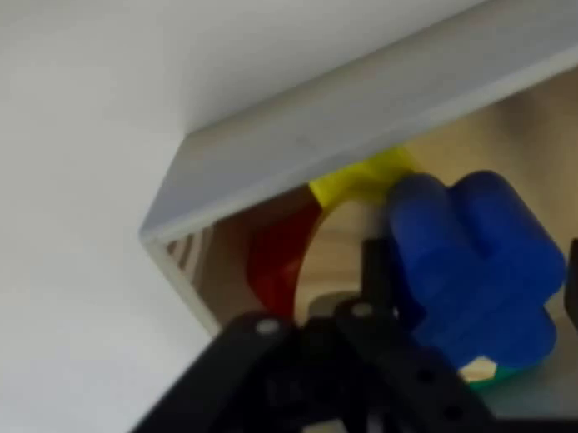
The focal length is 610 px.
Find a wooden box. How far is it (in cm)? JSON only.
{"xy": [413, 93], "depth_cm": 14.7}
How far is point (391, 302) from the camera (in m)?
0.132
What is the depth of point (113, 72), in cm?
18.3
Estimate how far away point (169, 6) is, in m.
0.176
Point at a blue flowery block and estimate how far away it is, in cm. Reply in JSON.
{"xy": [480, 306], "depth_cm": 14.1}
